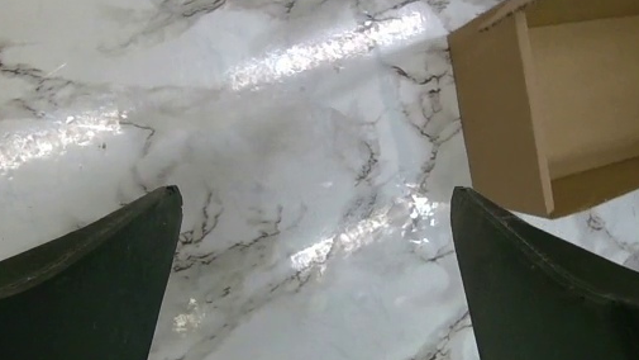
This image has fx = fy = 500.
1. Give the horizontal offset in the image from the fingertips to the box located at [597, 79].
The left/right gap between the gripper fingers and the box located at [597, 79] measures 6.5 in to the right.
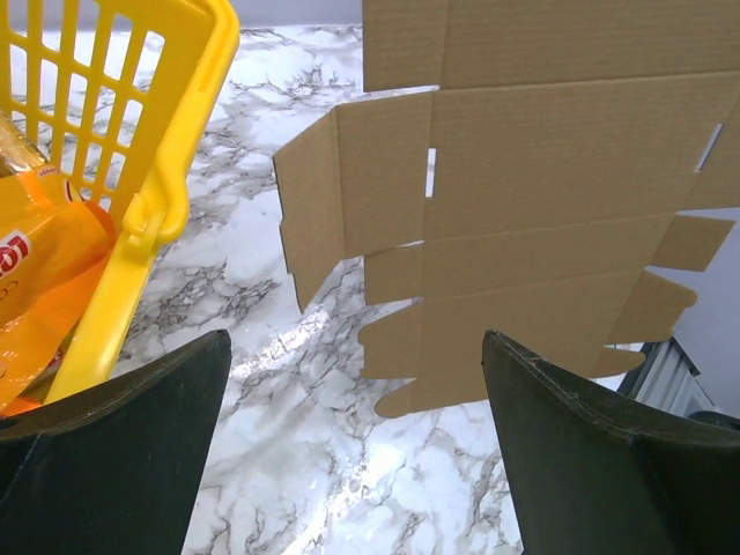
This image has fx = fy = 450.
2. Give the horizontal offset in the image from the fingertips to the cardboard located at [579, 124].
The left/right gap between the gripper fingers and the cardboard located at [579, 124] measures 4.6 in to the right.
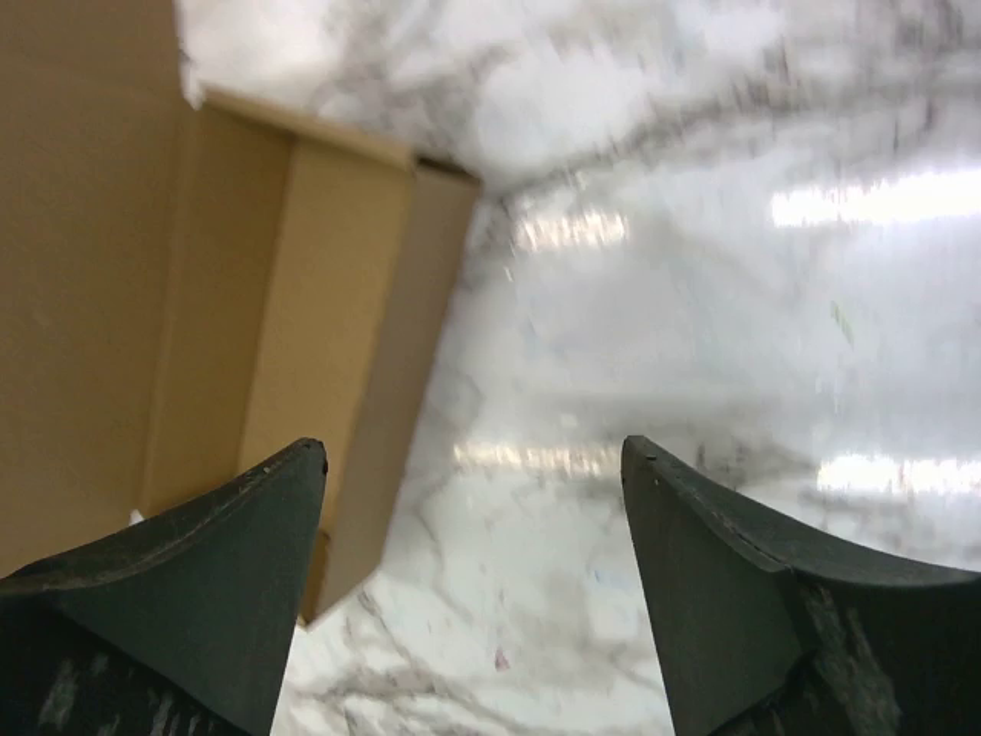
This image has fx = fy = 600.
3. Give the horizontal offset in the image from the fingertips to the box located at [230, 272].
The left/right gap between the gripper fingers and the box located at [230, 272] measures 3.8 in to the left.
